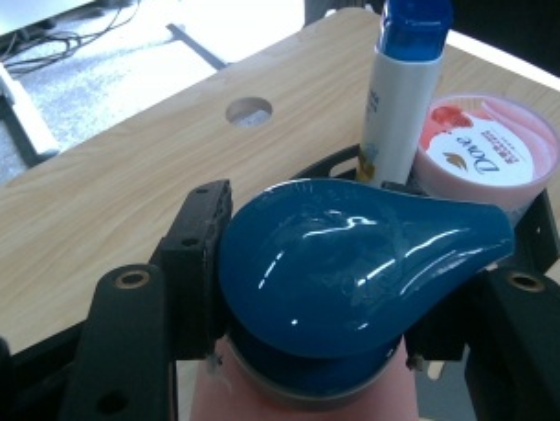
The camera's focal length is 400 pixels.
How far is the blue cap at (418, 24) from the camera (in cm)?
19.4
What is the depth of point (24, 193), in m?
0.37
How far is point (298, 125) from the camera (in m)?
0.40
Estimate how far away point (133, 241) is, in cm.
32.7
